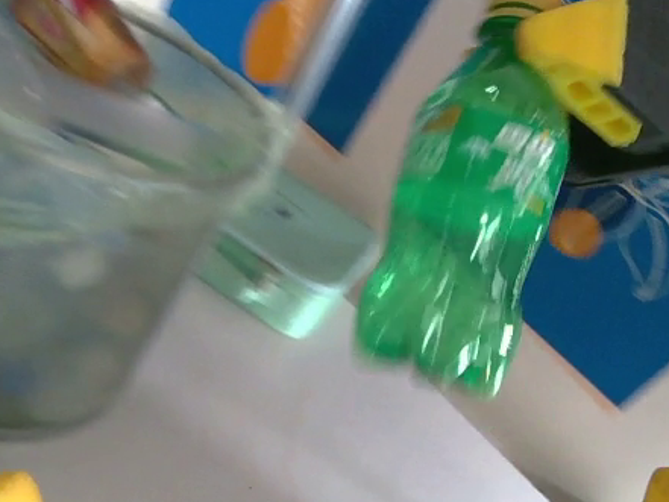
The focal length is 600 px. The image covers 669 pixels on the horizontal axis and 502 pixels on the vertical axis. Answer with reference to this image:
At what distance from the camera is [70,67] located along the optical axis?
1.378 feet

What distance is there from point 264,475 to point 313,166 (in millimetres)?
536

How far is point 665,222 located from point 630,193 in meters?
0.051

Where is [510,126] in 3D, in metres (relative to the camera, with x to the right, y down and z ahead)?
(0.062, -0.043, 0.211)

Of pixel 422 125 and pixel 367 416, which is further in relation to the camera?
pixel 367 416

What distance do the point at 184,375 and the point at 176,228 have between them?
260 mm

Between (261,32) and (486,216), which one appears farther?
(261,32)

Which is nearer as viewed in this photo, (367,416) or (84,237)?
(84,237)

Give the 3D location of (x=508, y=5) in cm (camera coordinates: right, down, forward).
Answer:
(7.0, -9.9, 24.4)

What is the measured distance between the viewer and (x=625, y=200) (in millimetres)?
706

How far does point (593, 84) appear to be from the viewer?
22.4 centimetres

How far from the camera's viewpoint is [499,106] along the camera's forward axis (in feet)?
0.704

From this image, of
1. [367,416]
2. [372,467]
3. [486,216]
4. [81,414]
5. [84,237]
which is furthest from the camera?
[367,416]

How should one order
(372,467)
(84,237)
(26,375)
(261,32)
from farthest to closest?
(261,32) > (372,467) > (26,375) > (84,237)

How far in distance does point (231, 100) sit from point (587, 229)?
47.5 centimetres

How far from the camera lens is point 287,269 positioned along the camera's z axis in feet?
2.249

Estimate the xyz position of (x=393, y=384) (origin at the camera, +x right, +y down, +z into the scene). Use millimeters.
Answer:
(76, 173, 764)

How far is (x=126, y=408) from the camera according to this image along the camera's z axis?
542 mm

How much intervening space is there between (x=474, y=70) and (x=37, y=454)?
442 mm

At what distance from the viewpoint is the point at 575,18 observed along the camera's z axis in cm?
22.5

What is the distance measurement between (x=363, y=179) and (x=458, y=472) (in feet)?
1.451

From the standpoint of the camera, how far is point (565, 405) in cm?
78.0

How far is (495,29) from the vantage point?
24.1 cm
